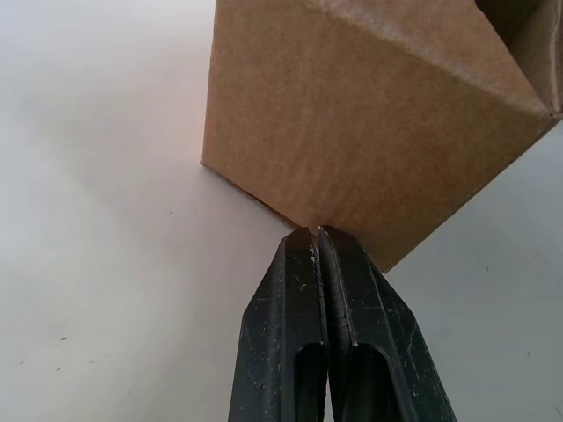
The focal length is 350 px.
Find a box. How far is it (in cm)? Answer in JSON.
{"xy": [362, 116], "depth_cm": 7.0}
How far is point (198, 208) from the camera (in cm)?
10.5
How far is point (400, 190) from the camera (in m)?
0.077
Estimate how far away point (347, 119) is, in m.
0.072
